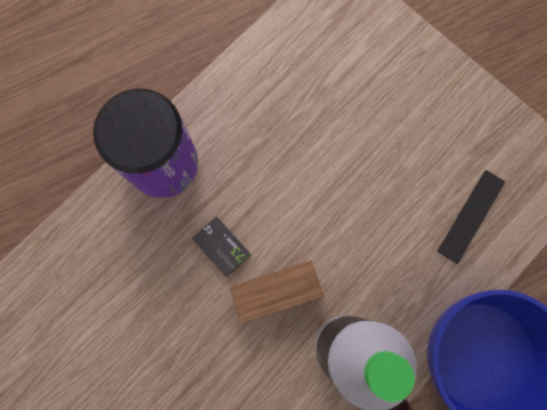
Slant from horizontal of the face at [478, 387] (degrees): 0
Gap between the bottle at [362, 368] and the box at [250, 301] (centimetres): 2.4
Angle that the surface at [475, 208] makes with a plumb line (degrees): 90
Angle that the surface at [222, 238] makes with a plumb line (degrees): 90
